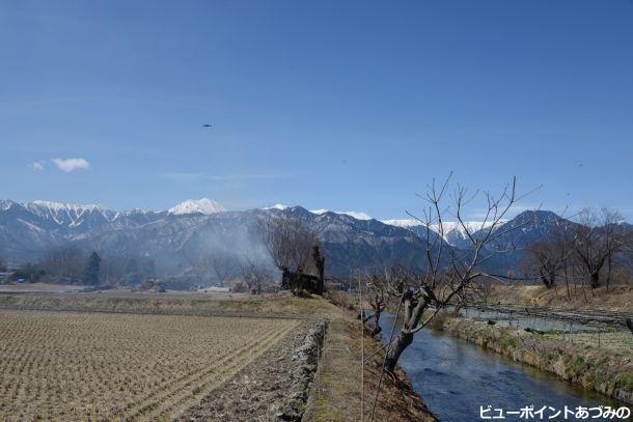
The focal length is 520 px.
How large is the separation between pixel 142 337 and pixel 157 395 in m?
17.5

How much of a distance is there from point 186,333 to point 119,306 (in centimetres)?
2621

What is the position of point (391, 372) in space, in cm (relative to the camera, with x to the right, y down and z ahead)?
(276, 593, 1891)

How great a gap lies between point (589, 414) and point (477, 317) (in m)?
28.6

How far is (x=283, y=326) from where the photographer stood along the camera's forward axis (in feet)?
127

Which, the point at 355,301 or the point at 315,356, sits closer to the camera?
the point at 315,356

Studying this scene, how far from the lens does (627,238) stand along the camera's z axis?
64.6 m

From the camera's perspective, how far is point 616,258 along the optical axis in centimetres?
7350

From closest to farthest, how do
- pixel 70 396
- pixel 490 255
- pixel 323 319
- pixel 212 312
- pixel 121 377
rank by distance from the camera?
1. pixel 490 255
2. pixel 70 396
3. pixel 121 377
4. pixel 323 319
5. pixel 212 312

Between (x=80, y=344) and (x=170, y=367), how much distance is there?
1024cm

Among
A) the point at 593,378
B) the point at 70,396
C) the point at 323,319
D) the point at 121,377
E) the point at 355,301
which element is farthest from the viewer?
the point at 355,301

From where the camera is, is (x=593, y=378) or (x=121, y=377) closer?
(x=121, y=377)

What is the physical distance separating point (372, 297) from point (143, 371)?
21988 mm

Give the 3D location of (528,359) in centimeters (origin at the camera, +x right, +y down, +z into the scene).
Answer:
(1206, 844, 2933)

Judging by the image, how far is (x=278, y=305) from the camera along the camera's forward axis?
51406mm

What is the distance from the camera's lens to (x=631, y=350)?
24656 mm

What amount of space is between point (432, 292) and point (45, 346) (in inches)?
886

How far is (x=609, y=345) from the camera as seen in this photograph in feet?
89.3

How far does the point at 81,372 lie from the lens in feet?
64.8

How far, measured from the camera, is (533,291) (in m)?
72.3

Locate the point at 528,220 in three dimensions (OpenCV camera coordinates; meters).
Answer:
(5.00, 0.22, 12.16)

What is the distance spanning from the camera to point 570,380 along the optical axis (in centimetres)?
2445

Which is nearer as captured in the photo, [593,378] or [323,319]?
[593,378]
